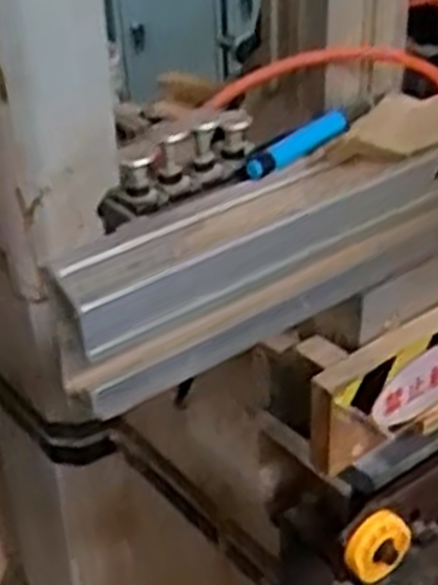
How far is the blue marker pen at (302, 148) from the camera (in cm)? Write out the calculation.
Edge pixels: (244, 174), (346, 116)
True span parallel to the image plane ≈ 6.4 cm
Apparent span = sqrt((346 - 244)^2 + (174 - 116)^2) = 117 px
Focal length ≈ 990 px
Depth = focal length * true span / apparent span = 990 * 6.4 / 117 = 54.2 cm
